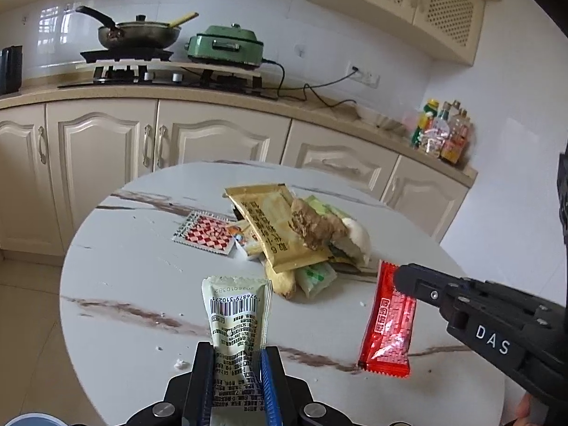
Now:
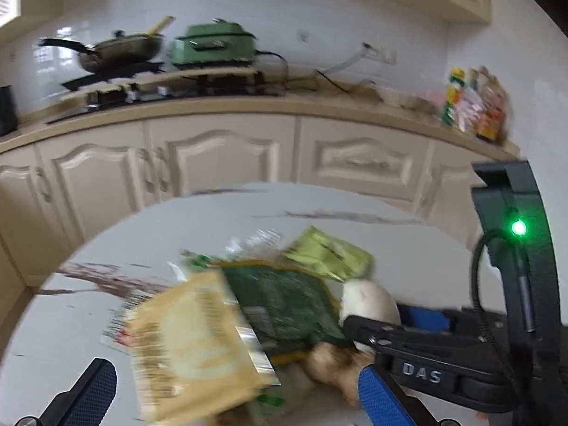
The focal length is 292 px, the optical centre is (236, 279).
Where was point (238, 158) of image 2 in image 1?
[233, 147]
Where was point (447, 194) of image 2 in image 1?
[406, 203]
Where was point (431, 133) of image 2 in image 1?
[401, 150]
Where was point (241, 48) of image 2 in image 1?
[251, 53]
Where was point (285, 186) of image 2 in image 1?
[287, 168]
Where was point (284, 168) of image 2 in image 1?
[270, 162]
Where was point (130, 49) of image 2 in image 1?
[150, 34]
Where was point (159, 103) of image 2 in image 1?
[171, 87]
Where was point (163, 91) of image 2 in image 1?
[176, 77]
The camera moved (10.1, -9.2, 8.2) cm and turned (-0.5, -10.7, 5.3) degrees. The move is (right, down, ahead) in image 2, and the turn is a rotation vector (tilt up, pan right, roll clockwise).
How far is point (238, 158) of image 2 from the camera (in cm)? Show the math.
In image 1: (233, 147)
Lens distortion: too large to triangulate
Depth ≈ 73.5 cm
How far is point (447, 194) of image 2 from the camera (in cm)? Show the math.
In image 1: (406, 203)
Lens distortion: too large to triangulate
Depth ≈ 72.5 cm
